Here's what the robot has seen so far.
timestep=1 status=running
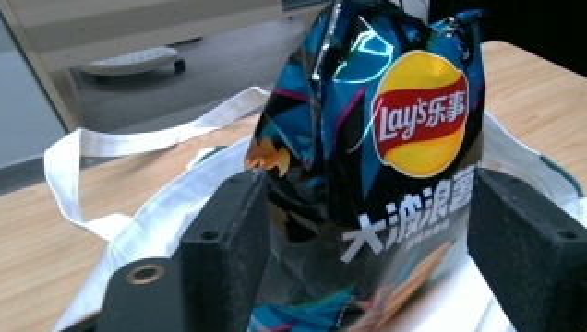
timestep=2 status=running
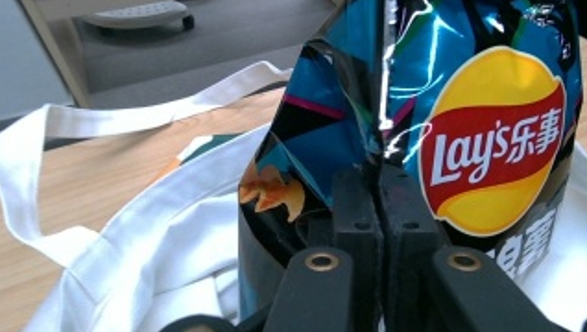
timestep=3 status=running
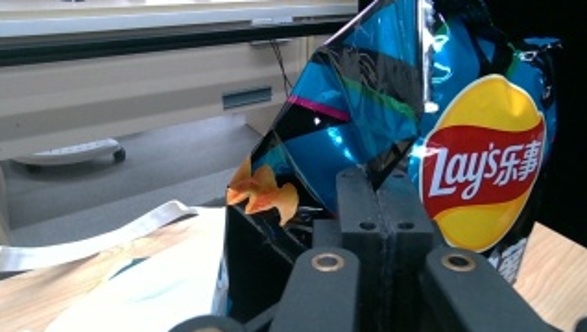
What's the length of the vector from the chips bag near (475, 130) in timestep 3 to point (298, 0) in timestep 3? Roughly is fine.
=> Straight line: 59 inches.
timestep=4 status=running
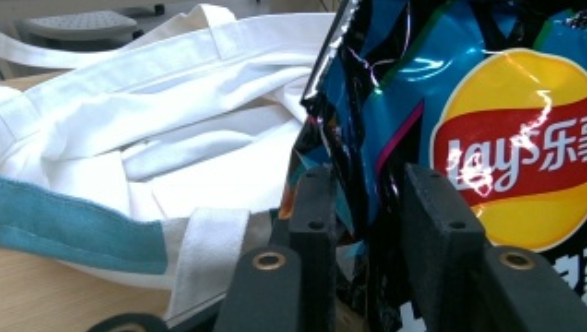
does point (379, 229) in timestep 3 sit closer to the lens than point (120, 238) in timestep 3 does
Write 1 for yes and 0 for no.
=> 1
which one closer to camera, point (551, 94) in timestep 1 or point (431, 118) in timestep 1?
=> The nearer one is point (431, 118) in timestep 1.
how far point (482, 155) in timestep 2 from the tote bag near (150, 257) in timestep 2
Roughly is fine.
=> Somewhere around 7 inches.
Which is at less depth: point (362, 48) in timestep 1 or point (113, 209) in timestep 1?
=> That would be point (362, 48) in timestep 1.
